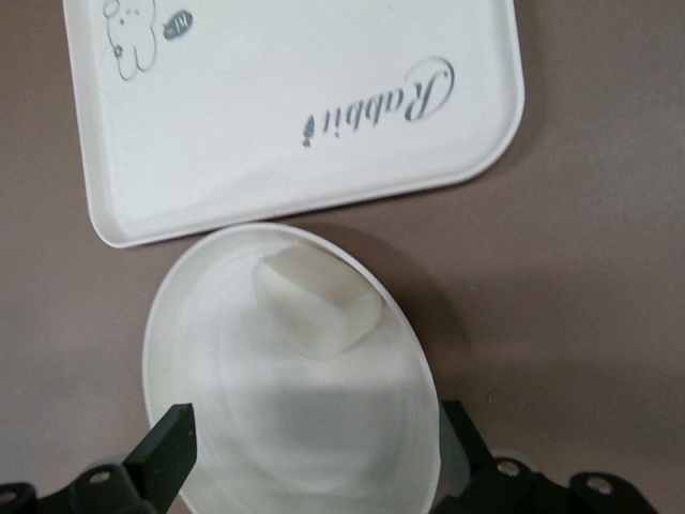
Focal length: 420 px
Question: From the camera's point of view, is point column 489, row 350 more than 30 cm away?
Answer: no

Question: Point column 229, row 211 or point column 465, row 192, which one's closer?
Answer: point column 465, row 192

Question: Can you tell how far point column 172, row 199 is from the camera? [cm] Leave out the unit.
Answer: 28

